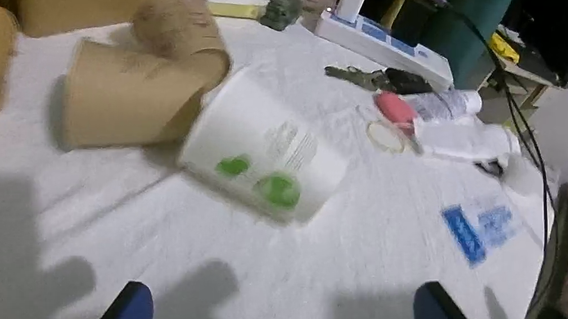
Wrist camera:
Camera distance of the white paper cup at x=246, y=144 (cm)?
18.4 cm from the camera.

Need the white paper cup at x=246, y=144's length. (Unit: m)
Roughly 0.084 m.

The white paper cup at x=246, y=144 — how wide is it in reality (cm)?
Somewhere near 6.0 cm.

